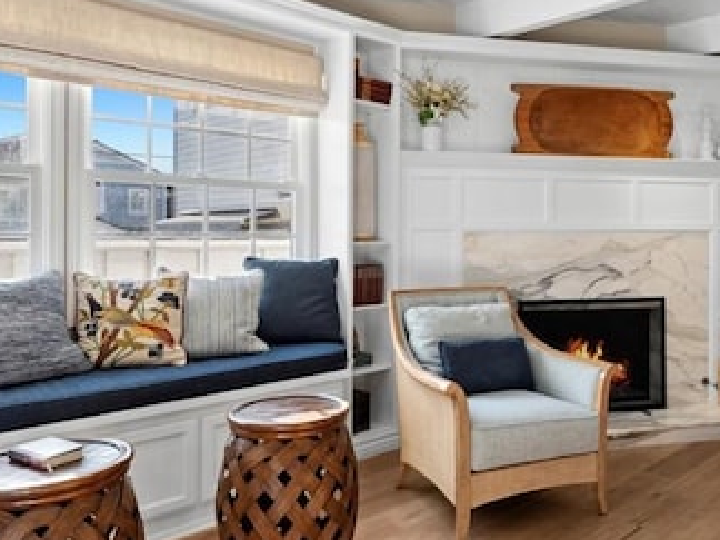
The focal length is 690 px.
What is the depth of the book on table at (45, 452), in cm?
180.8
